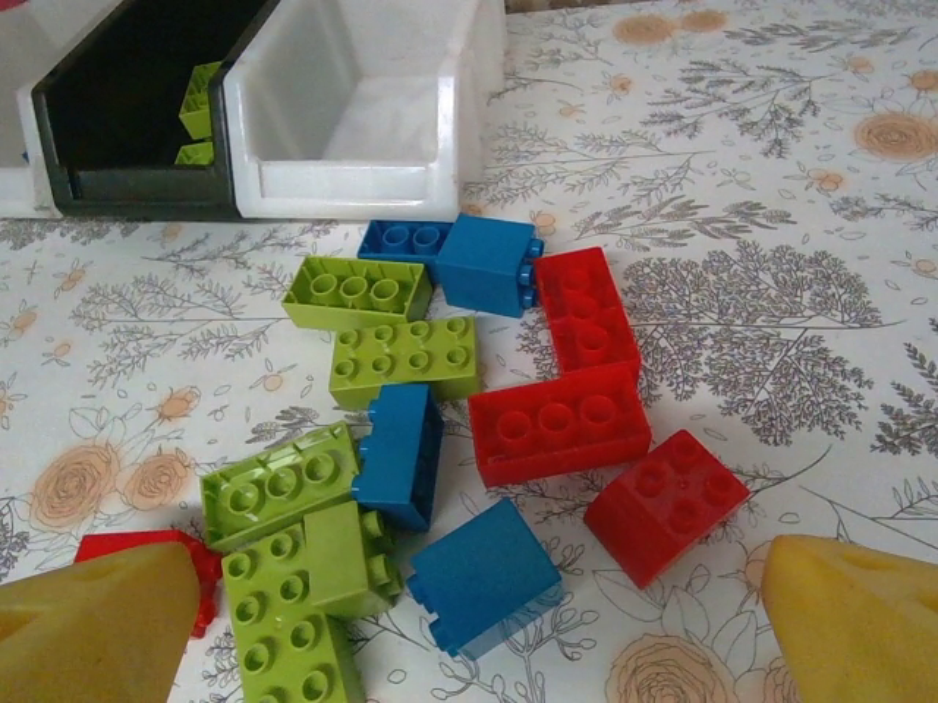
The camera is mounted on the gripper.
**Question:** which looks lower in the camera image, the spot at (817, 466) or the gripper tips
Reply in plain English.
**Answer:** In the camera image, the gripper tips appear lower than the spot at (817, 466).

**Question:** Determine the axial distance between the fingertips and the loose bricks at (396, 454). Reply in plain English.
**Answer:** Ignoring sideways offset, the loose bricks at (396, 454) is ahead of the fingertips along the gripper's pointing direction by 102 millimeters.

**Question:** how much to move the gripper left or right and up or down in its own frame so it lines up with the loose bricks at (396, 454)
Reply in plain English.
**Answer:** The in-plane displacement from the gripper axis to the loose bricks at (396, 454) amounts to 28 millimeters to the left and 49 millimeters down.

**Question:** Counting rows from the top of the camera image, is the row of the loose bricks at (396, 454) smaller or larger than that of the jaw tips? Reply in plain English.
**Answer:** The row number is smaller for the loose bricks at (396, 454).

